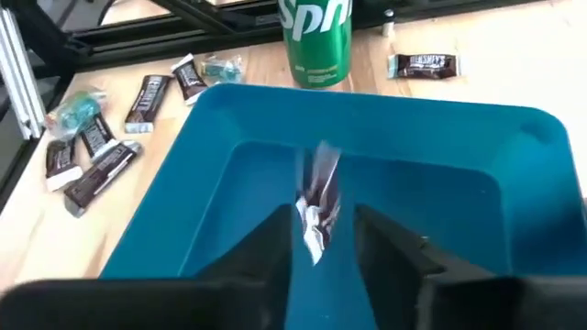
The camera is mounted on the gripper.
(1) Distance, please: fingertips to the green can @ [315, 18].
1: 7.6 inches
2: 32.5 inches
3: 15.7 inches
Solution: 1
(2) Should the end effector go left or right so it's aligned with the blue tray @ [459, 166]?
1: right
2: left
Solution: 1
(3) how much distance between gripper fingers and the brown mini bar @ [98, 177]
1: 5.2 inches
2: 2.5 inches
3: 10.8 inches
Solution: 3
